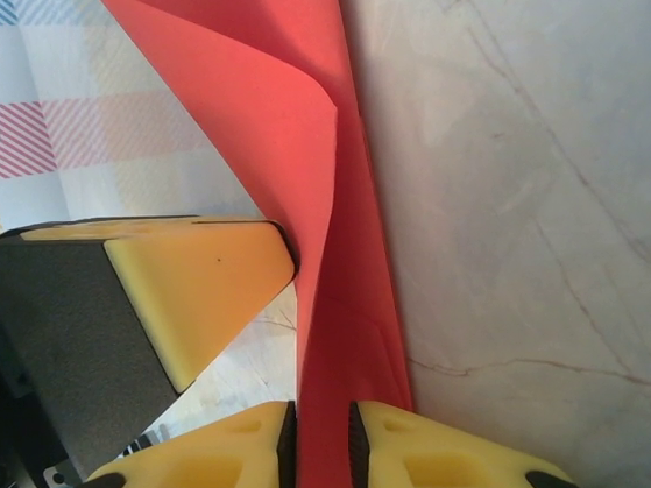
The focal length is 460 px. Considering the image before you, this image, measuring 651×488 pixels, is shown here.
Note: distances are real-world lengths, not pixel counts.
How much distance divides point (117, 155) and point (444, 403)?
237 mm

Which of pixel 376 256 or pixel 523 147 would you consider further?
pixel 376 256

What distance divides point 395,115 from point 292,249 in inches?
1.79

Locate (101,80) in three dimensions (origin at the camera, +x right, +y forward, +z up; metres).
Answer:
(-0.121, 0.245, 0.088)

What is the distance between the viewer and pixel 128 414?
9.3 cm

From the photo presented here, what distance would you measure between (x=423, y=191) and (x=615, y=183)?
30mm

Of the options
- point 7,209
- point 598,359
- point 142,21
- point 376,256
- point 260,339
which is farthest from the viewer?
point 7,209

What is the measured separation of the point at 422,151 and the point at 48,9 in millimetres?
364

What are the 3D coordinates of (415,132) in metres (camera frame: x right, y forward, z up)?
(0.015, 0.076, 0.018)

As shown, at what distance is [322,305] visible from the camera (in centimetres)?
9.9

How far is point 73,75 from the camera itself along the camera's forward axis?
307 millimetres

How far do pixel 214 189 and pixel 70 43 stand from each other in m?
0.219

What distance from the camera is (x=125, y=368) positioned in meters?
0.091

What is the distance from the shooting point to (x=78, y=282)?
0.292 ft

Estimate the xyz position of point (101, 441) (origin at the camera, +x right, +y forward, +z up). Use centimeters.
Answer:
(-4.7, 9.5, -4.2)

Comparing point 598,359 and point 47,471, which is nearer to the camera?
point 598,359

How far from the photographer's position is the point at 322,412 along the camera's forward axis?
97 mm

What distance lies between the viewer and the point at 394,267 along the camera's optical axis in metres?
0.088

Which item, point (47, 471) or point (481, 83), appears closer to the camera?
point (481, 83)

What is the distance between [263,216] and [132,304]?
0.047 metres

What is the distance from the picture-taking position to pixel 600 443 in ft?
0.205

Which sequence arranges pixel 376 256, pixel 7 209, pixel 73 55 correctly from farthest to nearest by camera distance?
pixel 7 209
pixel 73 55
pixel 376 256

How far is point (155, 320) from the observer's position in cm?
9.0
